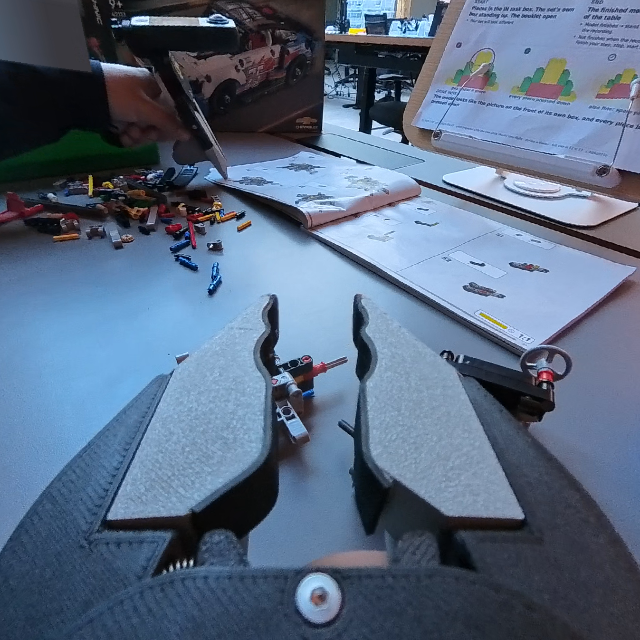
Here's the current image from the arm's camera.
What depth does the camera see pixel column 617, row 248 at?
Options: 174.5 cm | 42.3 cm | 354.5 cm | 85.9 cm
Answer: 42.3 cm
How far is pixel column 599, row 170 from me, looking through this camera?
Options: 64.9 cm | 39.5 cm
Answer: 39.5 cm
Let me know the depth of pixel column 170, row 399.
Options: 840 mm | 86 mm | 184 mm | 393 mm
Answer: 86 mm
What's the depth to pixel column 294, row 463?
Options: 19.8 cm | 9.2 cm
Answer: 19.8 cm
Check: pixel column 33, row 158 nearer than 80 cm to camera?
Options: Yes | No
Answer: Yes
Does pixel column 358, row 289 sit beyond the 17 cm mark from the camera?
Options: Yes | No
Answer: Yes
